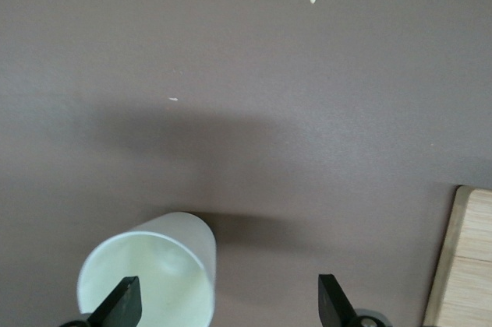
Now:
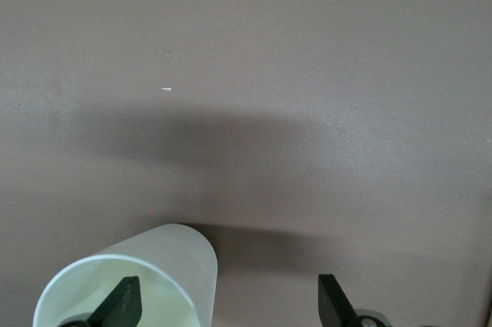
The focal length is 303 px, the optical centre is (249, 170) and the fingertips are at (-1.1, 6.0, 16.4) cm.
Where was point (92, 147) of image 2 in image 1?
[108, 147]
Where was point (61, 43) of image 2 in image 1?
[82, 58]
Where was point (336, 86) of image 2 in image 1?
[313, 99]
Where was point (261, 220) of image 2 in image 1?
[252, 209]
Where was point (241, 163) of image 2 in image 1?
[235, 160]
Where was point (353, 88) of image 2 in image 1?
[327, 101]
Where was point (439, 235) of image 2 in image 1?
[394, 220]
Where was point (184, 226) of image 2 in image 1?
[187, 214]
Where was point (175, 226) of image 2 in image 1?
[180, 214]
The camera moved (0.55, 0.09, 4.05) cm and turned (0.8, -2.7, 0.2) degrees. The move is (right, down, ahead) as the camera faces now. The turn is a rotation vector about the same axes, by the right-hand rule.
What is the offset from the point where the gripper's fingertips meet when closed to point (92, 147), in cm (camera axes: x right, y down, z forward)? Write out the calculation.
Same point in image 1: (108, 147)
Lens distortion: small
Corrected for the turn = (108, 147) rotated by (-0.8, 2.7, -0.2) degrees = (125, 152)
Shift in x = 125 − 92 = 33 px
Pixels from centre = 125 − 249 = -124 px
Depth = (focal length × move right − pixels from centre × move ahead) / shift = (303 × 0.55 − (-124) × 4.05) / 33 = (166.65 − (-502.2)) / 33 = 668.85 / 33 = 20.3 cm
Right of the camera = (x − centre x) × depth / focal length = (92 − 249) × 20.3 / 303 = -10.5 cm
Down from the camera = (y − centre y) × depth / focal length = (147 − 170) × 20.3 / 303 = -1.5 cm
From the fingertips = (right, down, depth) − fingertips = (-10.5, -1.5, 20.3) − (-1.1, 6.0, 16.4) = (-9.4, -7.5, 3.9) cm
Between the fingers? no
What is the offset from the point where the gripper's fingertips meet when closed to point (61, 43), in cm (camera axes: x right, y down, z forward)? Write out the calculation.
Same point in image 1: (82, 58)
Lens distortion: small
Corrected for the turn = (82, 58) rotated by (-0.8, 2.7, -0.2) degrees = (101, 66)
Shift in x = 101 − 61 = 40 px
Pixels from centre = 101 − 249 = -148 px
Depth = (focal length × move right − pixels from centre × move ahead) / shift = (303 × 0.55 − (-148) × 4.05) / 40 = (166.65 − (-599.4)) / 40 = 766.05 / 40 = 19.2 cm
Right of the camera ≈ -12.1 cm
Down from the camera ≈ -8.2 cm
From the fingertips = (right, down, depth) − fingertips = (-12.1, -8.2, 19.2) − (-1.1, 6.0, 16.4) = (-11.0, -14.2, 2.8) cm
Between the fingers? no
